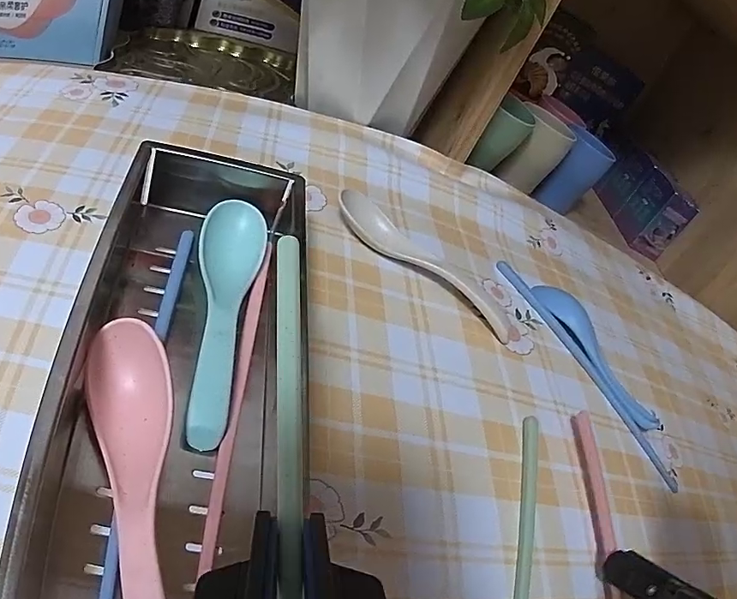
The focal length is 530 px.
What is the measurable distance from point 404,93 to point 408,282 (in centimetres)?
20.7

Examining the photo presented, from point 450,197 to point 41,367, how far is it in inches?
13.88

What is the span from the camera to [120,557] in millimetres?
144

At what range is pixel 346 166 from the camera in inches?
16.59

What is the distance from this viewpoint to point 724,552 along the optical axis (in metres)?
0.322

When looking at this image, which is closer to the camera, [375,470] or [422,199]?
[375,470]

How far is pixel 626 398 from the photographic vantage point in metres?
0.367

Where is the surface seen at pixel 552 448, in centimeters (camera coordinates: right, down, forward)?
(11.5, 8.7, 30.2)

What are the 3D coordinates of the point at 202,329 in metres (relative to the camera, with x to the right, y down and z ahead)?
(-0.081, 0.014, 0.249)

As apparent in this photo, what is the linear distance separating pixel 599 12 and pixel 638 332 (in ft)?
1.752

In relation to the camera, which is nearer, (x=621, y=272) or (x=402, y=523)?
(x=402, y=523)

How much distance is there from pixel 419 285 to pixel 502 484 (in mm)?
142

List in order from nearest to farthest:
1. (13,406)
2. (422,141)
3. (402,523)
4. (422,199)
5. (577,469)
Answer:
(13,406), (402,523), (577,469), (422,199), (422,141)

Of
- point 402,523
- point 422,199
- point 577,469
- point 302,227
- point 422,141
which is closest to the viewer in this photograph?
point 402,523

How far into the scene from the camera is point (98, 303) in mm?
200

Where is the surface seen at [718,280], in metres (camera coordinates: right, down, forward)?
(0.485, -0.048, 0.613)

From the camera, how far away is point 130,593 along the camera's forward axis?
5.40 inches

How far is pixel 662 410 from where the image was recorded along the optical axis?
1.318 ft

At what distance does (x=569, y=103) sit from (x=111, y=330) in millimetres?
750

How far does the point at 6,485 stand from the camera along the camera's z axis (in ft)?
0.513

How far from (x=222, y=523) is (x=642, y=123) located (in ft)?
2.958

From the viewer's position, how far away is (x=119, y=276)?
0.249 meters

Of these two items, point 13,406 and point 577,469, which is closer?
point 13,406
